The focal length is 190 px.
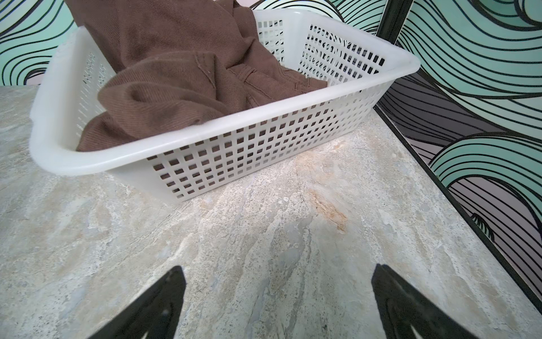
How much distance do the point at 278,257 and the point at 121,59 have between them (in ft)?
0.91

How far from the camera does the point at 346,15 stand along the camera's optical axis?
36.9 centimetres

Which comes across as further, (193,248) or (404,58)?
(404,58)

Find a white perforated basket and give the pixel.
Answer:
[264, 125]

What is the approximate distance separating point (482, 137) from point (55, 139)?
434 millimetres

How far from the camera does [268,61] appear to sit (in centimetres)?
30.4

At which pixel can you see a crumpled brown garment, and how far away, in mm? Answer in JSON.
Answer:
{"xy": [176, 76], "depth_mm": 158}

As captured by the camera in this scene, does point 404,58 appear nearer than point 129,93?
No

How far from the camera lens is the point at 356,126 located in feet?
0.95

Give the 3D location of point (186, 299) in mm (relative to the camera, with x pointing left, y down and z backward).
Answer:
(71, 98, -152)

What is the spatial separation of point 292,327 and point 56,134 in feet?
0.66

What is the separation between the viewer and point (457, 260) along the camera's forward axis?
18.7cm

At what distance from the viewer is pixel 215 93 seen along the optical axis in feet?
0.58

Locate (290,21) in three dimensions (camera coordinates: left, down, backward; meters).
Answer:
(-0.028, -0.239, -0.332)

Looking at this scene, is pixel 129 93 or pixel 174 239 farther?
pixel 174 239

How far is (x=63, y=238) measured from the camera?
0.574 ft

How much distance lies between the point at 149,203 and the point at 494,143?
0.42 metres

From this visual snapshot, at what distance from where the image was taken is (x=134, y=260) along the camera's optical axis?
16.7 cm

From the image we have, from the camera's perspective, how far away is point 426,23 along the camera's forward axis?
0.32 metres
